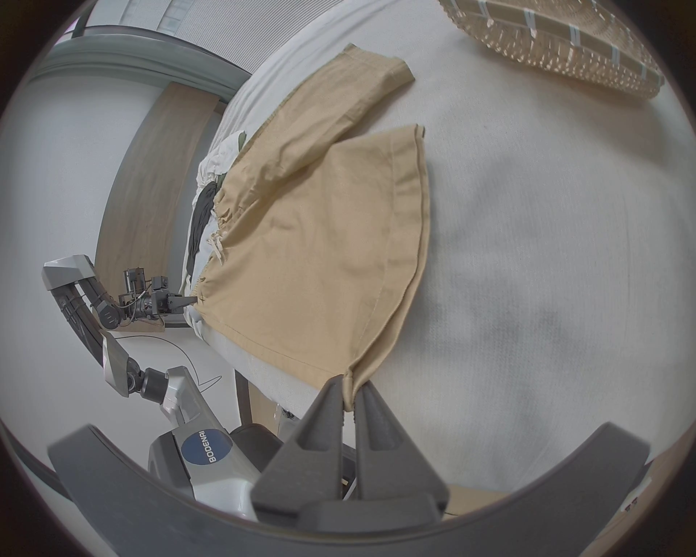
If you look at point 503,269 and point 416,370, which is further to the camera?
point 416,370

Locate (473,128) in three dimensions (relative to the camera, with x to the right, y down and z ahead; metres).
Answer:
(0.098, -0.118, 0.104)

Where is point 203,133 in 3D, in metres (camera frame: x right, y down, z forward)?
(-0.912, -0.921, 0.813)

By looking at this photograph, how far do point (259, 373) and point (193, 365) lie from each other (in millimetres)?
1013

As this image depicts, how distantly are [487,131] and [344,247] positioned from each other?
0.492 feet

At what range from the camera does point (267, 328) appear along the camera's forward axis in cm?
22.0

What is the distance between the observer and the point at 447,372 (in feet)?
0.373

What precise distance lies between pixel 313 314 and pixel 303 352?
4.3cm

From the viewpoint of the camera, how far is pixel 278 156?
209 millimetres

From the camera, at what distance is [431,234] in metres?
0.128

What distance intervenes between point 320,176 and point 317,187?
13 mm

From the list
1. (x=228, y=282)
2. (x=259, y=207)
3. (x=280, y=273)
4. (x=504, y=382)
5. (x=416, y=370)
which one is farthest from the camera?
(x=228, y=282)

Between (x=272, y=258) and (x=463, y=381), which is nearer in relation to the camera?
(x=463, y=381)

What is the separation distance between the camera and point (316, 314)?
0.180m

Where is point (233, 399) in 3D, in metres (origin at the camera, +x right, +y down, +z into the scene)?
(-0.779, 0.820, 1.027)

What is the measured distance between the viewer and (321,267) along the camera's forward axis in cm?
17.8

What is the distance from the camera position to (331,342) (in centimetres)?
16.5

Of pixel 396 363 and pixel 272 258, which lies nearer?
pixel 396 363

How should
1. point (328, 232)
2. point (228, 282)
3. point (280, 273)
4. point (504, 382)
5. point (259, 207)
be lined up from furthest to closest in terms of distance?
point (228, 282)
point (259, 207)
point (280, 273)
point (328, 232)
point (504, 382)

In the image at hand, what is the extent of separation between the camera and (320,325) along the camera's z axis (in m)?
0.176

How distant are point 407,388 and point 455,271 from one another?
95mm

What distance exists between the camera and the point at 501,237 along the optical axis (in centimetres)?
9.8

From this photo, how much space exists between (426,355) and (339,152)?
7.42 inches
